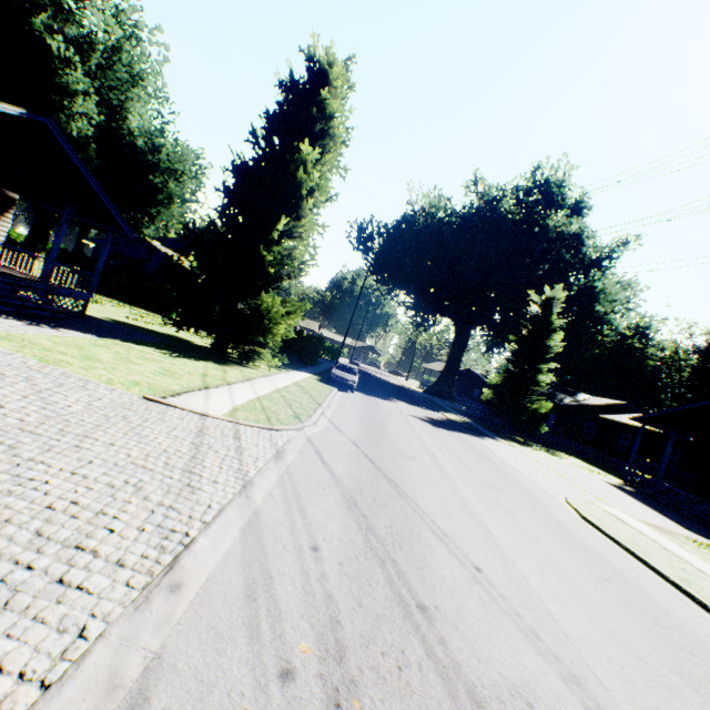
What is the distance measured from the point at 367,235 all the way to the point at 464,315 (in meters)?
19.2

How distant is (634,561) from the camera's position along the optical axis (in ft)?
27.7

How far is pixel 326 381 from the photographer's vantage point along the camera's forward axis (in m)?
23.0

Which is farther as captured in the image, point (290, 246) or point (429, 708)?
point (290, 246)

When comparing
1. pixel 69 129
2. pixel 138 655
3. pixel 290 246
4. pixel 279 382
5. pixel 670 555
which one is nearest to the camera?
pixel 138 655

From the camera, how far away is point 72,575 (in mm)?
2916

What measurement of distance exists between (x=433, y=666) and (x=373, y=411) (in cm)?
1505

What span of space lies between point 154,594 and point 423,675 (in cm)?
247

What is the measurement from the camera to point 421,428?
17797 mm

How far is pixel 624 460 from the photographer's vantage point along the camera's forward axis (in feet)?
104

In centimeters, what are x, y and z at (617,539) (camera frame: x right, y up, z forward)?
(699, -492, 945)

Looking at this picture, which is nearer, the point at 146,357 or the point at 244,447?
the point at 244,447

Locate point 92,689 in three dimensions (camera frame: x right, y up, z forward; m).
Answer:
(-1.63, -2.08, 2.21)

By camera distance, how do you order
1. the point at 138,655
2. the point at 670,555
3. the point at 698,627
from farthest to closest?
the point at 670,555
the point at 698,627
the point at 138,655

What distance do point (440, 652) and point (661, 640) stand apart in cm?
422

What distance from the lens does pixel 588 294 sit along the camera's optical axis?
48.8m

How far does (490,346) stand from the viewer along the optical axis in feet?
211

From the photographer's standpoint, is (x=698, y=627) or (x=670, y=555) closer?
(x=698, y=627)

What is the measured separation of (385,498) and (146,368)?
27.6ft

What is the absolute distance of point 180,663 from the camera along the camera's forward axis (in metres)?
2.55

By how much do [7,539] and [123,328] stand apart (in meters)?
16.8

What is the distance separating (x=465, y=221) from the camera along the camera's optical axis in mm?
50625

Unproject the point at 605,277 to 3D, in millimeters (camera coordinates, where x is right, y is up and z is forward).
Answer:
(36093, 11124, 51219)
